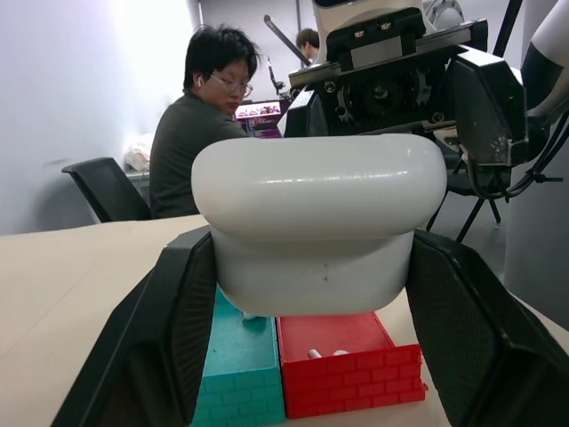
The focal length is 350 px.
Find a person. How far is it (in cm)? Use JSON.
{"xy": [199, 124], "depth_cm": 94.5}
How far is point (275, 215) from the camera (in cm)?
7.4
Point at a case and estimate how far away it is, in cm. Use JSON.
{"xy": [316, 222], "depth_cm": 7.4}
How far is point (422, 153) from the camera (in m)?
0.076
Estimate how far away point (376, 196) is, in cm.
7.2
